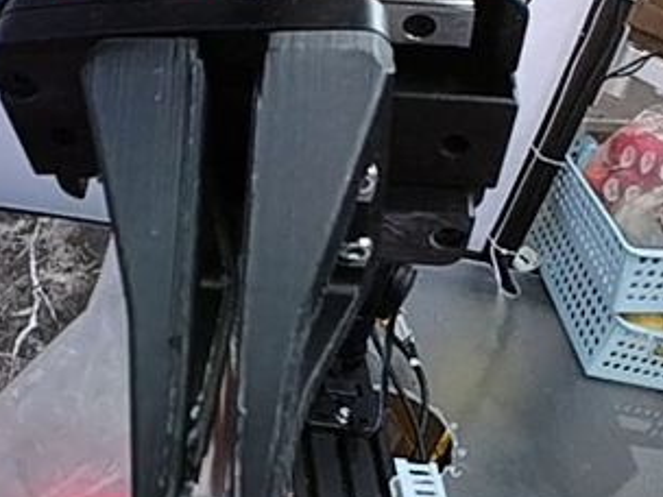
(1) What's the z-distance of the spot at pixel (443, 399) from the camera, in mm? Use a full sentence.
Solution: Measured from the camera, the spot at pixel (443, 399) is 668mm away.
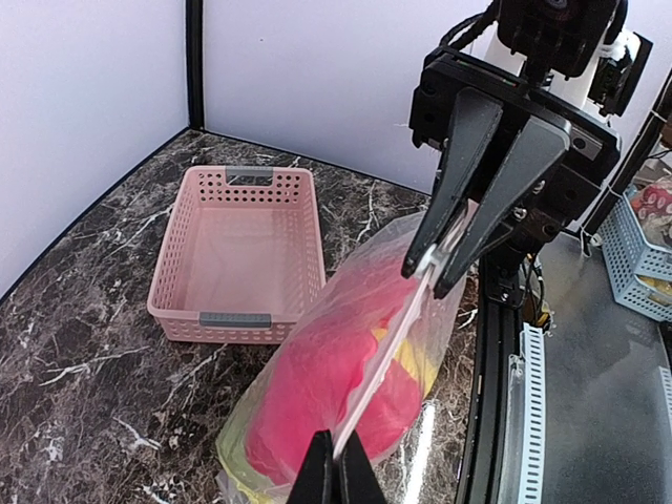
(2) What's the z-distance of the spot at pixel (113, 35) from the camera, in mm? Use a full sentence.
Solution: Measured from the camera, the spot at pixel (113, 35) is 495mm away.
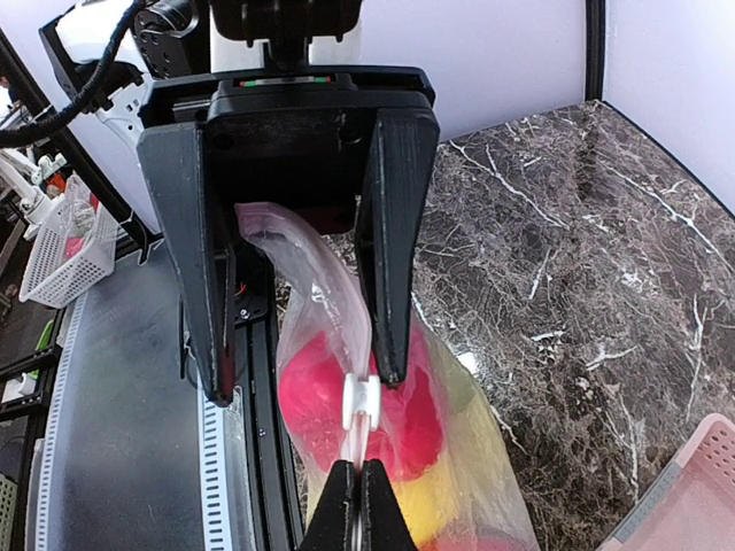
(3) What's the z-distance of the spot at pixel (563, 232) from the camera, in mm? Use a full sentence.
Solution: Measured from the camera, the spot at pixel (563, 232) is 488mm away.
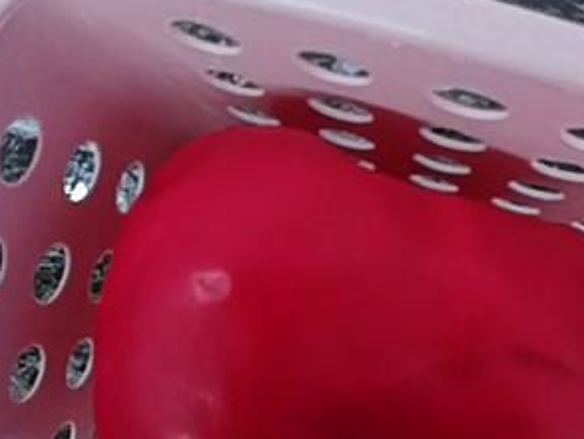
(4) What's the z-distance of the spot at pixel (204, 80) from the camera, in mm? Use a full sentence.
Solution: Measured from the camera, the spot at pixel (204, 80) is 89mm away.
